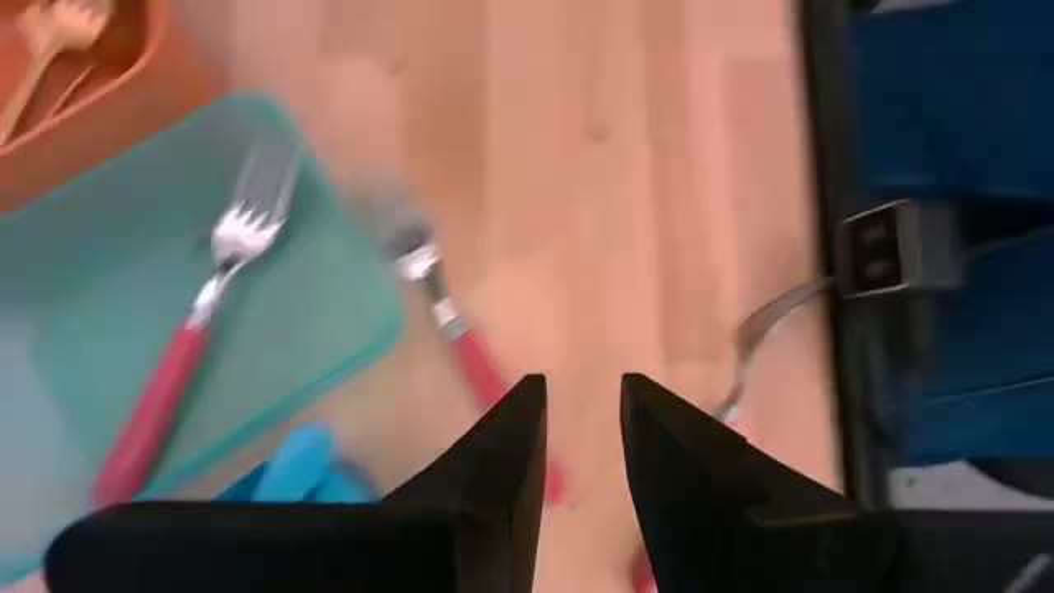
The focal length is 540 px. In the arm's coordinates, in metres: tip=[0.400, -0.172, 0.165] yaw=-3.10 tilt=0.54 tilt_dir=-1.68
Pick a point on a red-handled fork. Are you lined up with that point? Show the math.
Red-handled fork: pixel (196, 322)
Where the gripper would land: (524, 400)
Gap right in the picture ≈ -0.158 m
Gap up in the picture ≈ 0.038 m
Picture right, in the arm's axes = (cos(yaw), sin(yaw)) = (cos(-3.10), sin(-3.10)) = (-0.999, -0.042)
Picture up, in the arm's axes = (-sin(yaw), cos(yaw)) = (0.042, -0.999)
Move = gap right × picture right + gap up × picture up = -0.158 × (-0.999, -0.042) + 0.038 × (0.042, -0.999) = (0.159, -0.031) m
Target = tip + move = (0.400, -0.172) + (0.159, -0.031) = (0.559, -0.203) m
Length of the move = √(0.159² + (-0.031)²) = 0.162 m
Lined up (within 0.02 m)? 0.162 ≥ 0.02, so no
